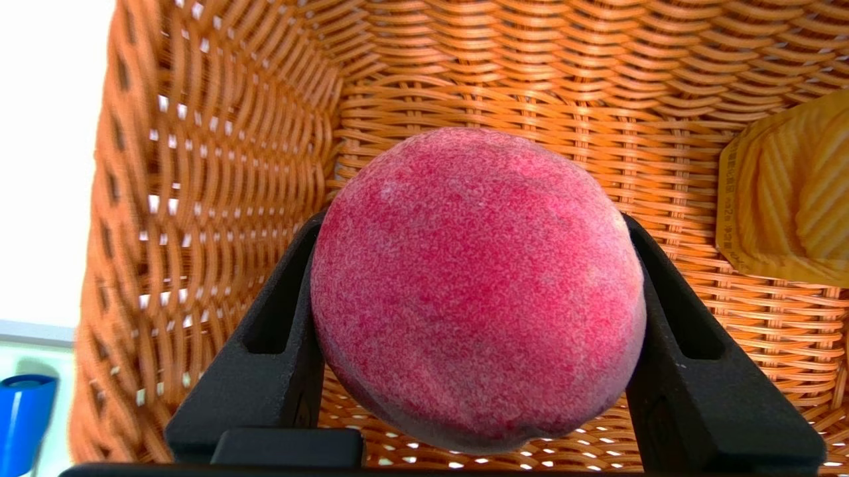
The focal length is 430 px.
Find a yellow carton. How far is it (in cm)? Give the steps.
Position in the image: (790, 212)
Endpoints: (782, 112), (782, 279)
Size in the image = 279 - 112 = 167 px
Real size ~ 5.9 cm
Depth = focal length * real size / size in the image = 430 * 5.9 / 167 = 15.2 cm
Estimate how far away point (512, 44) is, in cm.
15.9
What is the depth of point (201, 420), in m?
0.07
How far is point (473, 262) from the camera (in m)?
0.08
